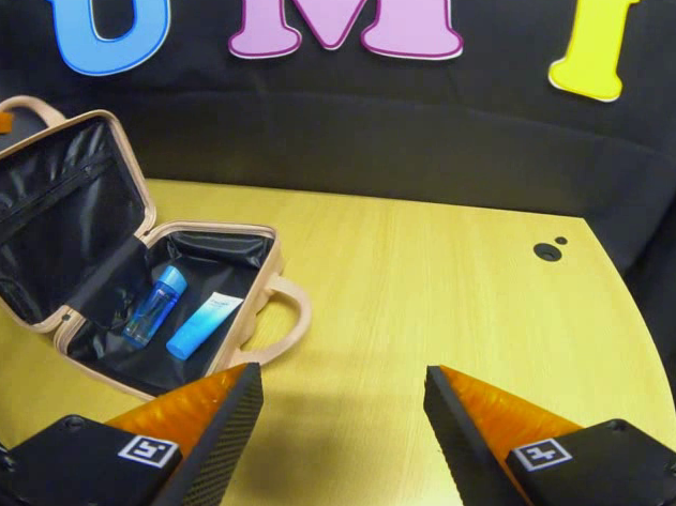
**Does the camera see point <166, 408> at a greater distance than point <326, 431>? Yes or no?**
No

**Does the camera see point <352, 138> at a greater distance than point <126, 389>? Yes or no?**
Yes

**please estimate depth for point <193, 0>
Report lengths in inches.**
14.4 inches

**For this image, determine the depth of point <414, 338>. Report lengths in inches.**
16.6 inches

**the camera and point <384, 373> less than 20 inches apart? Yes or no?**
Yes

